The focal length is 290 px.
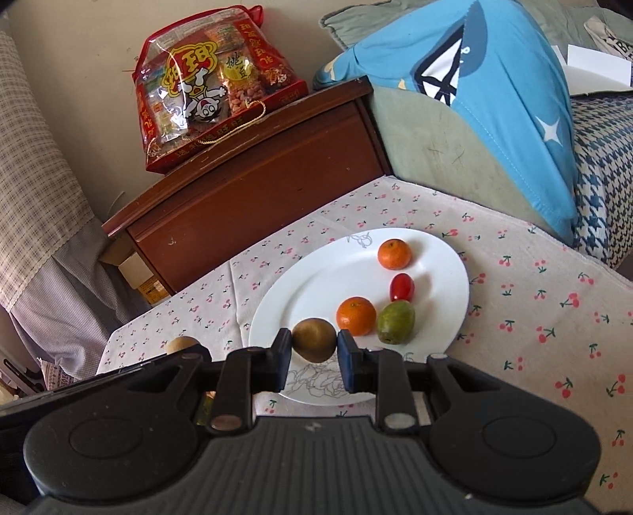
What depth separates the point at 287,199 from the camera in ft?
1.514

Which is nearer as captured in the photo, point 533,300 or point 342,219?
point 533,300

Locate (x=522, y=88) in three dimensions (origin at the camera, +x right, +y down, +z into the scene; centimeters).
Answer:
(15.7, -13.4, 14.8)

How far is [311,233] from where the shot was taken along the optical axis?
411 millimetres

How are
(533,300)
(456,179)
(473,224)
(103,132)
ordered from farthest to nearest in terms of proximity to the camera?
1. (103,132)
2. (456,179)
3. (473,224)
4. (533,300)

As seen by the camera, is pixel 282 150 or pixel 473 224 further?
pixel 282 150

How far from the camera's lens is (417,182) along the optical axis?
0.413m

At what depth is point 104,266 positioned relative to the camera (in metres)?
0.579

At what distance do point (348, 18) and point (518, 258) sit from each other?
65.5 centimetres

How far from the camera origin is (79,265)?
0.509m

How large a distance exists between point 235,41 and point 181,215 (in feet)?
1.278

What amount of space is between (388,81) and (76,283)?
0.701 m

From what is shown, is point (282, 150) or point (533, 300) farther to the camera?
point (282, 150)

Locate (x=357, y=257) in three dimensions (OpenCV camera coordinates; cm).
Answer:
(4.8, -1.0, 31.2)

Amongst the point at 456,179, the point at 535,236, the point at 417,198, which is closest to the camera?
the point at 535,236

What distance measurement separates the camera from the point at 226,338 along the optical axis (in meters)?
0.307

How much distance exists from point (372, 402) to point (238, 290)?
0.243 metres

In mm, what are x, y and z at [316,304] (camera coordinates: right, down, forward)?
(3, 36, 286)

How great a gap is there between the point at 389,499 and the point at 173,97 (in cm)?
69.2

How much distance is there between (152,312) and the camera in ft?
1.457

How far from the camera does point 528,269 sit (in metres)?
0.197

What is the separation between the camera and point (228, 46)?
464 millimetres

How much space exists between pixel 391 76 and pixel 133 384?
38.2cm
